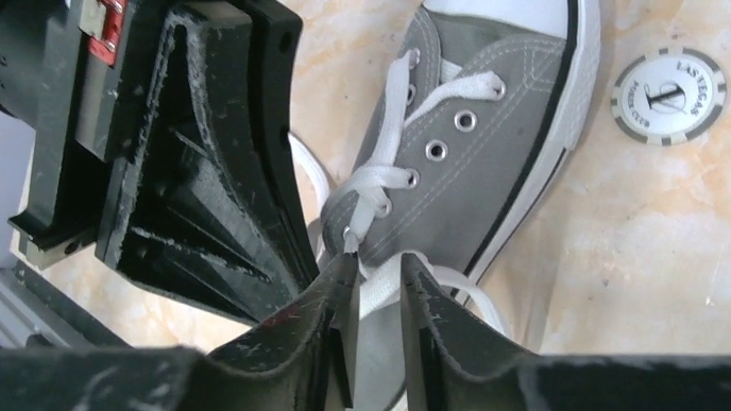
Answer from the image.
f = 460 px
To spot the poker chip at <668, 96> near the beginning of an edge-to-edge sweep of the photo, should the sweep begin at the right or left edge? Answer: right
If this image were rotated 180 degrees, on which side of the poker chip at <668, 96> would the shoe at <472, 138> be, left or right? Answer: right
